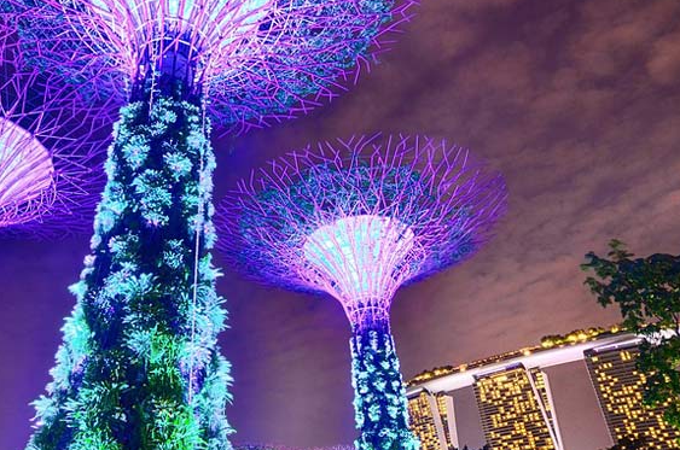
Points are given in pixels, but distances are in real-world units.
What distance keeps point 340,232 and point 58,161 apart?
10445mm

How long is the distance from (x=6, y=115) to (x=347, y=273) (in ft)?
42.6

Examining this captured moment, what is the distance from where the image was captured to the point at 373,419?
775 inches

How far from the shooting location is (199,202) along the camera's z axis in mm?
9919

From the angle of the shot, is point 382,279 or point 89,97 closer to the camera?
point 89,97

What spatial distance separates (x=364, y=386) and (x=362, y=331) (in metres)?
2.02

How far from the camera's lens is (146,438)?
7.60 meters

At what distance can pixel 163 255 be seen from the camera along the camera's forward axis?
9030 mm

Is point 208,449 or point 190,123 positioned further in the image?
point 190,123

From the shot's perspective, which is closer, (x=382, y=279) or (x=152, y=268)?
(x=152, y=268)

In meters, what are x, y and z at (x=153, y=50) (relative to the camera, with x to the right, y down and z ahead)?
(-3.71, -3.50, 10.93)

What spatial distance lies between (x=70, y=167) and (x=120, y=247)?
10.1 m

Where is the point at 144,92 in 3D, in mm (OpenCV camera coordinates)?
(-3788, -2575, 10567)

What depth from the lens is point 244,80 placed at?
574 inches

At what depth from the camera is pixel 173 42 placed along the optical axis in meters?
11.1

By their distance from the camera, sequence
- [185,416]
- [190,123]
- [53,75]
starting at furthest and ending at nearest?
[53,75]
[190,123]
[185,416]

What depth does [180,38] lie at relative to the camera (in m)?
11.2

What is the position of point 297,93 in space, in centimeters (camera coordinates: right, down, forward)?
(-117, -352, 1518)

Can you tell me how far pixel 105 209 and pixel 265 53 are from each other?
20.1ft

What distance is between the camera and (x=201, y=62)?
1141 cm

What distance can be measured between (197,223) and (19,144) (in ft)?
29.6

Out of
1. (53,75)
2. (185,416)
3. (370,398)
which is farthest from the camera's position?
(370,398)

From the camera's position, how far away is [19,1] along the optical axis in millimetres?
11751
